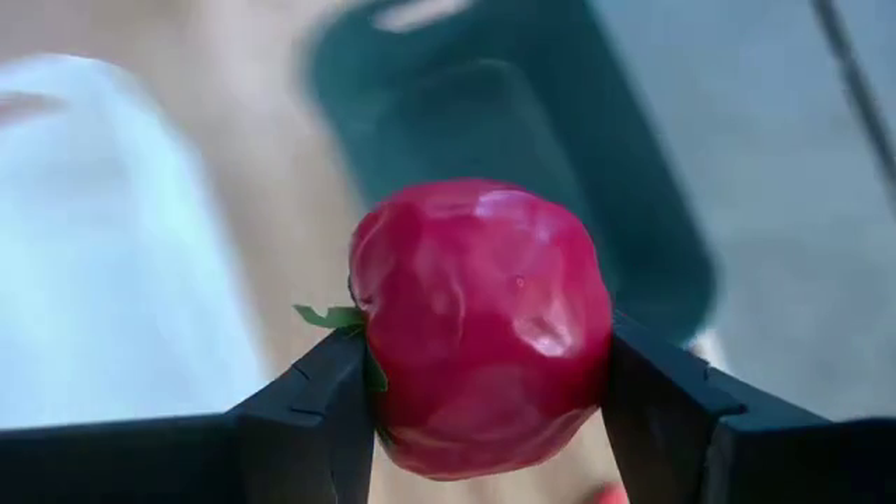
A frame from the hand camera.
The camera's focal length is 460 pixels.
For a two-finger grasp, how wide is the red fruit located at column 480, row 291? That'd be about 1.9 inches.
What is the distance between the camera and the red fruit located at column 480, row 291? It's about 3.1 inches away.
